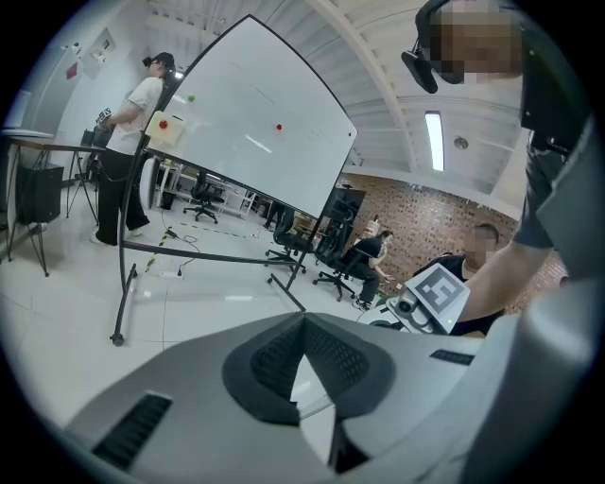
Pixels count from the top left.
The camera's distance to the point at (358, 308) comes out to 2.11 meters.
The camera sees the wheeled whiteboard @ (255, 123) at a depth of 0.68 meters.
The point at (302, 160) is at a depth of 1.00 meters.
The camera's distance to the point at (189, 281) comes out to 1.10 meters.
